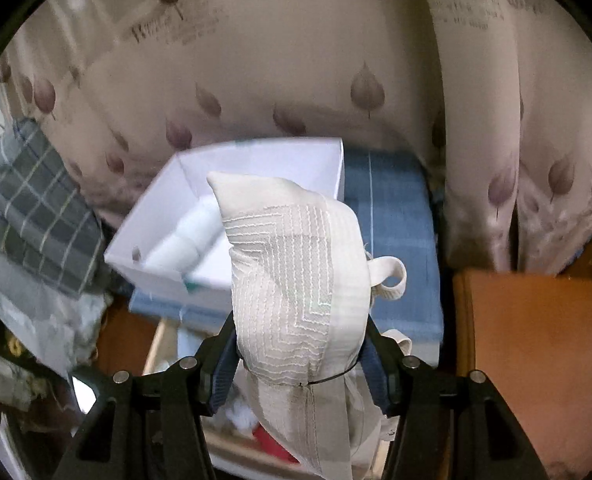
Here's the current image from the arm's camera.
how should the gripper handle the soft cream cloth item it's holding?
hold it gently but firmly, and keep the loose strap from snagging on anything.

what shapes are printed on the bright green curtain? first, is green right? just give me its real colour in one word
beige

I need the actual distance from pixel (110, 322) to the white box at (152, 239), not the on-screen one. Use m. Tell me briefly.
Straight line: 0.921 meters.

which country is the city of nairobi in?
nairobi is in kenya.

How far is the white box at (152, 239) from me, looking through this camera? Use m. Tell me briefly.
Approximately 0.336 meters.

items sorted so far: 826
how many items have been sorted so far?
826 items have been sorted so far.

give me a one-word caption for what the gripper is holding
fabric

